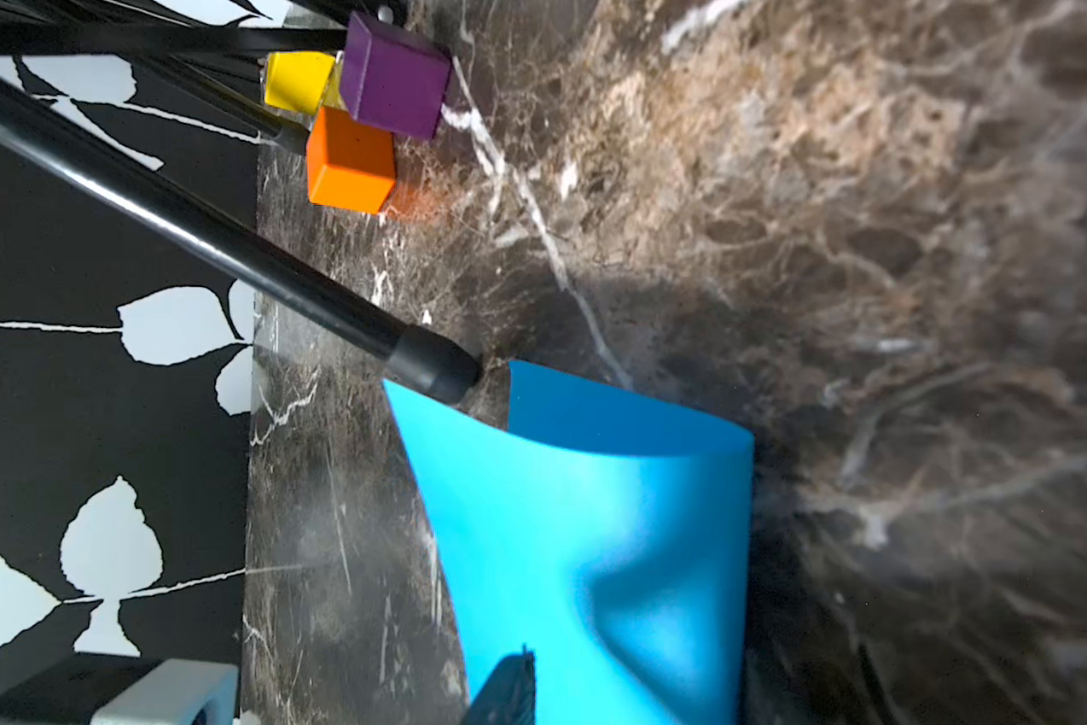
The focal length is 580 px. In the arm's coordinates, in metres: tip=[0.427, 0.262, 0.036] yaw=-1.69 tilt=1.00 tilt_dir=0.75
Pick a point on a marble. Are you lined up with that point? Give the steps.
Marble: pixel (940, 151)
Going straight down, the gripper lands at: (630, 674)
Offset right in the picture ≈ 0.044 m
Offset up in the picture ≈ 0.075 m
Picture right, in the arm's axes = (cos(yaw), sin(yaw)) = (cos(-1.69), sin(-1.69)) = (-0.119, -0.993)
Picture up, in the arm's axes = (-sin(yaw), cos(yaw)) = (0.993, -0.119)
Move = offset right * picture right + offset up * picture up = 0.044 * (-0.119, -0.993) + 0.075 * (0.993, -0.119) = (0.069, -0.053) m
New position = tip + move = (0.427, 0.262) + (0.069, -0.053) = (0.496, 0.209) m
Distance to move = sqrt(0.069^2 + (-0.053)^2) = 0.087 m
Lined up (within 0.02 m)? 0.087 >= 0.02, so no
